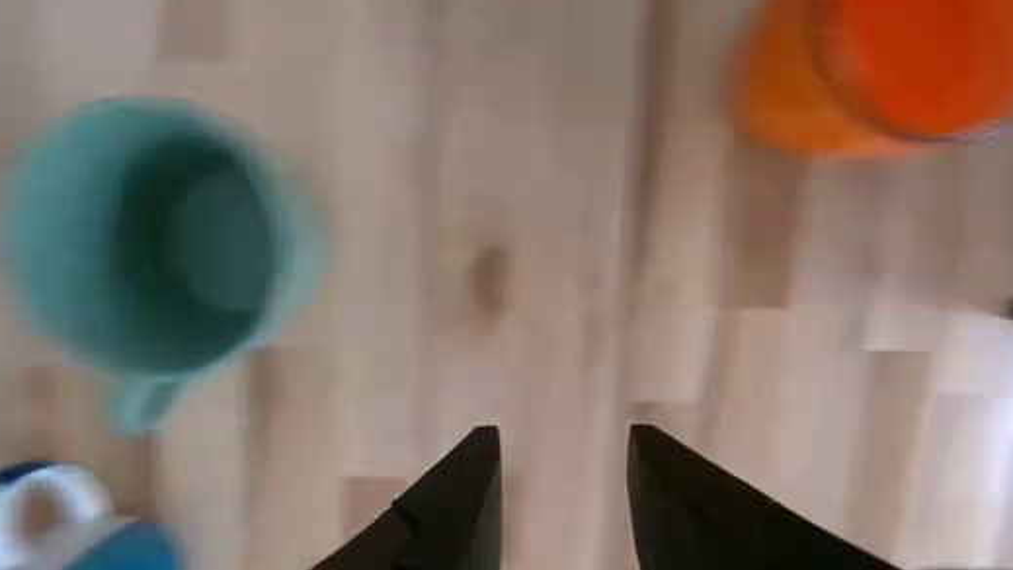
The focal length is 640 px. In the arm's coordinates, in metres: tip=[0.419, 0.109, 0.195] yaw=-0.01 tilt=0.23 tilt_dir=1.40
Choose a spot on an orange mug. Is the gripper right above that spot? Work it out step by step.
Orange mug: pixel (883, 71)
Spot straight below the gripper: (518, 331)
Error right in the picture ≈ 0.108 m
Error up in the picture ≈ 0.093 m
Picture right, in the arm's axes = (cos(yaw), sin(yaw)) = (cos(-0.01), sin(-0.01)) = (1.000, -0.010)
Picture up, in the arm's axes = (-sin(yaw), cos(yaw)) = (0.010, 1.000)
Move = error right × picture right + error up × picture up = 0.108 × (1.000, -0.010) + 0.093 × (0.010, 1.000) = (0.109, 0.092) m
New position = tip + move = (0.419, 0.109) + (0.109, 0.092) = (0.528, 0.201) m
Distance to move = √(0.109² + 0.092²) = 0.143 m
Lined up (within 0.02 m)? 0.143 ≥ 0.02, so no
